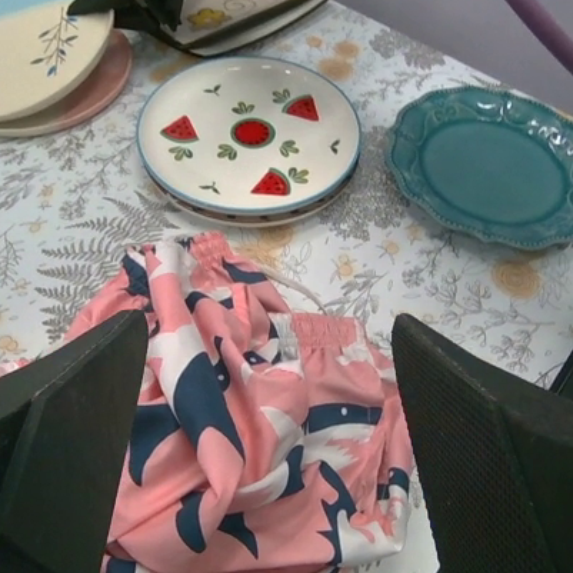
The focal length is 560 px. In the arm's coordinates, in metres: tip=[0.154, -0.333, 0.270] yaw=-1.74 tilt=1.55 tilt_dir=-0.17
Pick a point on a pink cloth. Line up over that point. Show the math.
Pink cloth: pixel (263, 485)
Where the gripper would land: (245, 490)
Offset right in the image ≈ 0.008 m
Offset up in the image ≈ 0.004 m
Image right, in the arm's axes = (cos(yaw), sin(yaw)) = (cos(-1.74), sin(-1.74)) = (-0.168, -0.986)
Image up, in the arm's axes = (-sin(yaw), cos(yaw)) = (0.986, -0.168)
Move = offset right × image right + offset up × image up = 0.008 × (-0.168, -0.986) + 0.004 × (0.986, -0.168) = (0.003, -0.009) m
New position = tip + move = (0.154, -0.333) + (0.003, -0.009) = (0.157, -0.342) m
Distance to move = √(0.003² + (-0.009)²) = 0.009 m
Already lined up (within 0.02 m)? 0.009 < 0.02, so yes
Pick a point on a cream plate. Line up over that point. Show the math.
Cream plate: pixel (245, 135)
Where the gripper would land: (245, 490)
Offset right in the image ≈ -0.009 m
Offset up in the image ≈ 0.339 m
Image right, in the arm's axes = (cos(yaw), sin(yaw)) = (cos(-1.74), sin(-1.74)) = (-0.168, -0.986)
Image up, in the arm's axes = (-sin(yaw), cos(yaw)) = (0.986, -0.168)
Move = offset right × image right + offset up × image up = -0.009 × (-0.168, -0.986) + 0.339 × (0.986, -0.168) = (0.336, -0.048) m
New position = tip + move = (0.154, -0.333) + (0.336, -0.048) = (0.490, -0.381) m
Distance to move = √(0.336² + (-0.048)²) = 0.339 m
Already lined up (within 0.02 m)? 0.339 ≥ 0.02, so no
